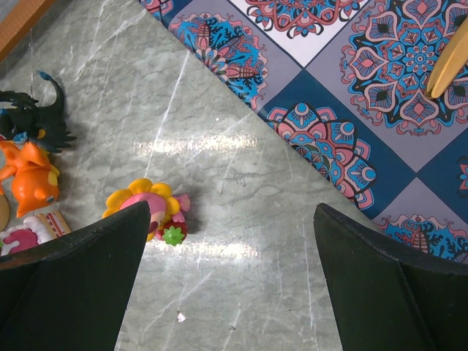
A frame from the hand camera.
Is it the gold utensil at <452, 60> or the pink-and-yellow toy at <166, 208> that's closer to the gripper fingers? The closer one is the pink-and-yellow toy.
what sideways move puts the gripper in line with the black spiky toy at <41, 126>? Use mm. Probably 178 millimetres left.
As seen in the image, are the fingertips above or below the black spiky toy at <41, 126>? The fingertips appear below the black spiky toy at <41, 126> in the image.
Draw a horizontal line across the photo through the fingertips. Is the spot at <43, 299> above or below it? The spot at <43, 299> appears below the fingertips in the photo.
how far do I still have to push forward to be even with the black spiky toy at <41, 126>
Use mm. Close to 118 millimetres.
